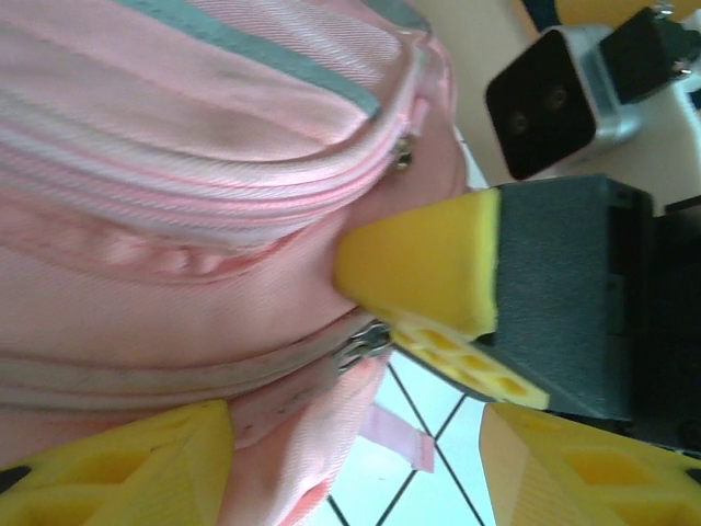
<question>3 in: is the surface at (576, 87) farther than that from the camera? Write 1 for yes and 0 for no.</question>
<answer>1</answer>
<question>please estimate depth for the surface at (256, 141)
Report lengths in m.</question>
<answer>0.085 m or so.</answer>
